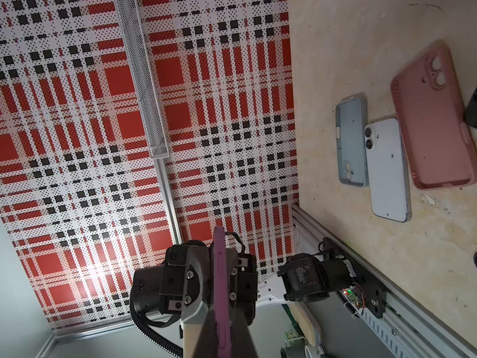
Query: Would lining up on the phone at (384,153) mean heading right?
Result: Yes
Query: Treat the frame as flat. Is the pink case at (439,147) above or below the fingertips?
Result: Above
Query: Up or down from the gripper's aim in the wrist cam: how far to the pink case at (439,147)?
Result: Up by 0.4 inches
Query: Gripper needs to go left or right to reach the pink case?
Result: Right
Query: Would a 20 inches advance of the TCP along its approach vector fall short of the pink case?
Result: No
